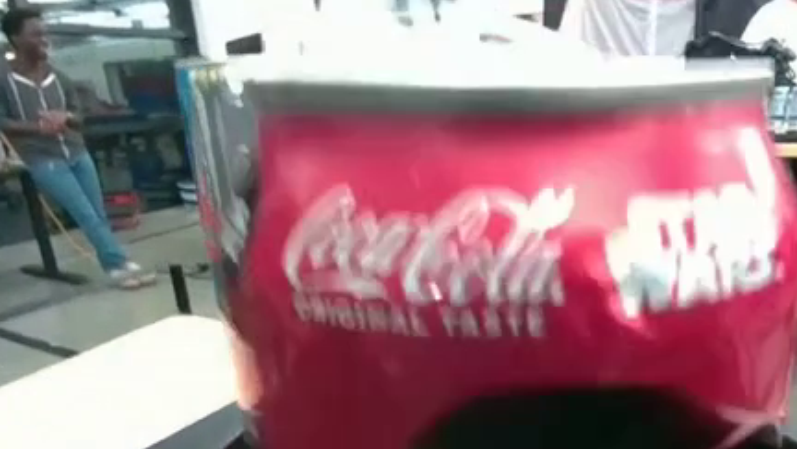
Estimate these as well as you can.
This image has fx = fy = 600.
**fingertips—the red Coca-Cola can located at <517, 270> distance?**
roughly 60 millimetres

